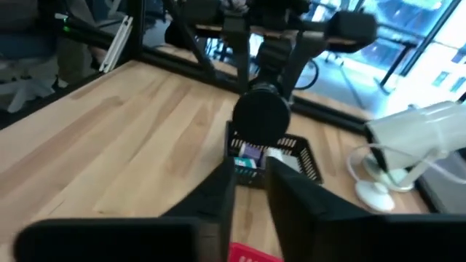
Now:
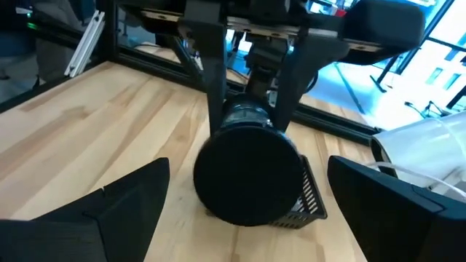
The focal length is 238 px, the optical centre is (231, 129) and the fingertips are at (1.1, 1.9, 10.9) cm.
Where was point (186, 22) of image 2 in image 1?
[224, 30]
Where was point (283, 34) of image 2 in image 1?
[288, 35]
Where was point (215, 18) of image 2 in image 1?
[242, 27]
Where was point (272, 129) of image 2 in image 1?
[279, 96]
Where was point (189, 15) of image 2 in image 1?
[226, 26]
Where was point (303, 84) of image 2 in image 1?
[300, 67]
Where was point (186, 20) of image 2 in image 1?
[225, 29]
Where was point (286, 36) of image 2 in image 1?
[290, 36]
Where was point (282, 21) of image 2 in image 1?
[286, 27]
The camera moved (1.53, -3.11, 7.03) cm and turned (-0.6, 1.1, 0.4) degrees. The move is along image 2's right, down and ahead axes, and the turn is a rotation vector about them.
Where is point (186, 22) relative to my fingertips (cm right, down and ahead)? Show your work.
Match in image 1: (224, 30)
Lens distortion: small
Corrected for the turn = (224, 30) rotated by (0.6, -1.1, -0.4) degrees = (219, 27)
Shift in x = 219 - 186 = 33 px
Pixels from centre = 219 - 231 = -12 px
Depth = (focal length · move right - pixels from centre · move ahead) / shift = (238 · 1.53 - (-12) · 7.03) / 33 = (364.14 - (-84.36)) / 33 = 448.5 / 33 = 13.6 cm
Right of the camera = (x - centre x) · depth / focal length = (186 - 231) · 13.6 / 238 = -2.6 cm
Down from the camera = (y - centre y) · depth / focal length = (22 - 129) · 13.6 / 238 = -6.1 cm
Offset = (right, down, depth) - fingertips = (-2.6, -6.1, 13.6) - (1.1, 1.9, 10.9) = (-3.7, -8.0, 2.7) cm
Between the fingers? no
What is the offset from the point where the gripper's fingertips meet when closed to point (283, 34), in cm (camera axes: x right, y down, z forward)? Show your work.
Match in image 1: (288, 35)
Lens distortion: small
Corrected for the turn = (288, 35) rotated by (0.6, -1.1, -0.4) degrees = (283, 32)
Shift in y = 32 - 34 = -2 px, too small to triangulate
Depth by eye ≈ 16.6 cm
Right of the camera = (x - centre x) · depth / focal length = (283 - 231) · 16.6 / 238 = 3.6 cm
Down from the camera = (y - centre y) · depth / focal length = (34 - 129) · 16.6 / 238 = -6.6 cm
Offset = (right, down, depth) - fingertips = (3.6, -6.6, 16.6) - (1.1, 1.9, 10.9) = (2.5, -8.5, 5.7) cm
Between the fingers? no
